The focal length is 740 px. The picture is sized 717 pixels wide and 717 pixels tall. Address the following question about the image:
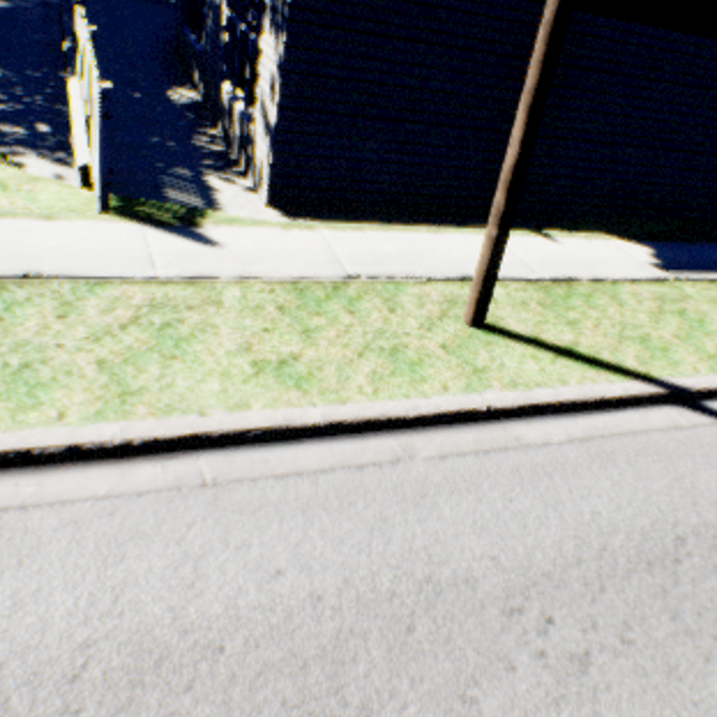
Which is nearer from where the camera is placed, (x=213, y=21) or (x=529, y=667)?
(x=529, y=667)

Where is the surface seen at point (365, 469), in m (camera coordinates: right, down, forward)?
(0.07, 0.72, 4.95)

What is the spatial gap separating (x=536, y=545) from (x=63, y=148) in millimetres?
10206

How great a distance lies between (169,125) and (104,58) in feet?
15.8

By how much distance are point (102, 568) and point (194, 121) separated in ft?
39.1

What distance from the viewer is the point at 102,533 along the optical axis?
4188 mm

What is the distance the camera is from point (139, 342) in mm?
5597

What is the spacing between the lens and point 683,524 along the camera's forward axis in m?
4.94

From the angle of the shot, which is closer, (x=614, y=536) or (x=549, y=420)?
(x=614, y=536)

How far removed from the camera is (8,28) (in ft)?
58.7

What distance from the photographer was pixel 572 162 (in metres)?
12.5

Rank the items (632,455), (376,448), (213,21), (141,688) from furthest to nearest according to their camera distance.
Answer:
(213,21) → (632,455) → (376,448) → (141,688)

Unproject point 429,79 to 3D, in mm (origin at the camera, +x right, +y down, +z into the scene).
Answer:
(1114, -4201, 10836)

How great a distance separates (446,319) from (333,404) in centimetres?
184

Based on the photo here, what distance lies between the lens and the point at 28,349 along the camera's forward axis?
17.4ft

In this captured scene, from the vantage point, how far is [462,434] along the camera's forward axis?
5448mm

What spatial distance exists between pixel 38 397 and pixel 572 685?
3594 millimetres

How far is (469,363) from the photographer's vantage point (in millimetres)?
6103

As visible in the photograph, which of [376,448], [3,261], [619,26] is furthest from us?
[619,26]

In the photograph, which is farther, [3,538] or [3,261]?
[3,261]

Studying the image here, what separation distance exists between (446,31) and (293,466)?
26.4 ft

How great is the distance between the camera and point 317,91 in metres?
10.4

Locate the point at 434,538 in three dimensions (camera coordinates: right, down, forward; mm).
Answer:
(484, 1081, 4498)
